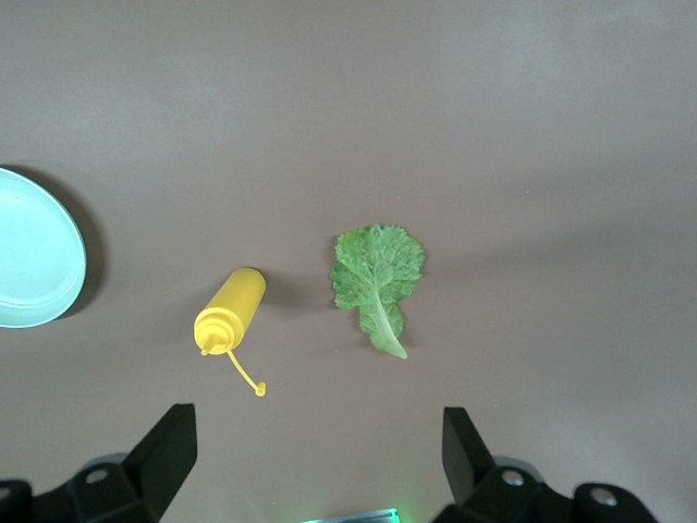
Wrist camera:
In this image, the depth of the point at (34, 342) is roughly 554 millimeters.
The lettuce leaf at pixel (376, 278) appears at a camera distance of 514 millimeters.
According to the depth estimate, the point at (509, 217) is 517 millimeters from the camera.
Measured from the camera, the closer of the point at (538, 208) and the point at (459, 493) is the point at (459, 493).
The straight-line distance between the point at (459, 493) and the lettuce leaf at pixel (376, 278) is 392 millimeters.
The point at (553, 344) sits 571 millimeters from the camera.
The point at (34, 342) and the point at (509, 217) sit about 637 millimeters from each other.
